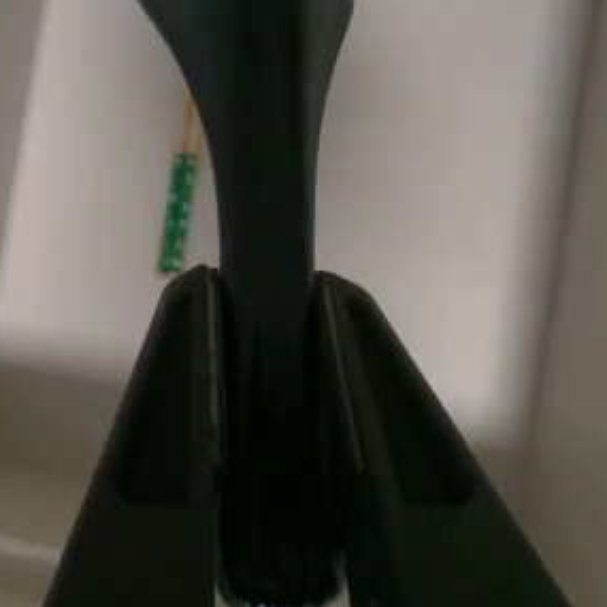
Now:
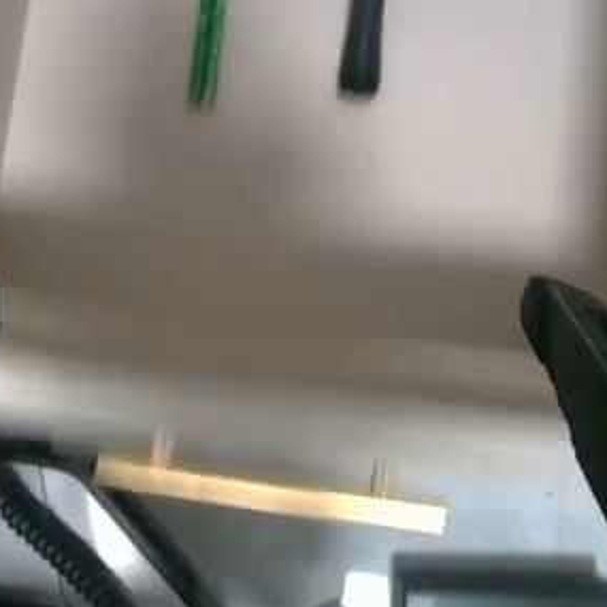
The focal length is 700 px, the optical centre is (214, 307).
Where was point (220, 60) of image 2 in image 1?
[187, 234]
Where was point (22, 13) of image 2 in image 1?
[7, 192]
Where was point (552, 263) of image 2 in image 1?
[482, 434]
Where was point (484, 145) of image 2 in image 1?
[427, 321]
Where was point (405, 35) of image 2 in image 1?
[359, 212]
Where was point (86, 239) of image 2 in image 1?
[64, 397]
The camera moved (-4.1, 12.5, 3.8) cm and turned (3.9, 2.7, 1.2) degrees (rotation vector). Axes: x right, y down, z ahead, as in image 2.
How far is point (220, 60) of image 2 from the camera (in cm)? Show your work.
In image 1: (187, 234)
Lens distortion: small
With the camera's turn undone = (187, 234) rotated by (-3.9, -2.7, -1.2) degrees = (153, 283)
Parallax in y = 283 − 60 = 223 px
Pixels from centre = 283 − 307 = -24 px
Depth = (focal length × move down − pixels from centre × move ahead) ÷ parallax = (700 × 12.5 − (-24) × 3.8) ÷ 223 = (8750 − (-91.2)) ÷ 223 = 8841.2 ÷ 223 = 39.6 cm
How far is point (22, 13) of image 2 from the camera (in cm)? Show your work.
In image 1: (7, 192)
Lens distortion: small
With the camera's turn undone = (7, 192) rotated by (-3.9, -2.7, -1.2) degrees = (-29, 244)
Parallax in y = 244 − 13 = 231 px
Pixels from centre = 244 − 307 = -63 px
Depth = (focal length × move down − pixels from centre × move ahead) ÷ parallax = (700 × 12.5 − (-63) × 3.8) ÷ 231 = (8750 − (-239.4)) ÷ 231 = 8989.4 ÷ 231 = 38.9 cm
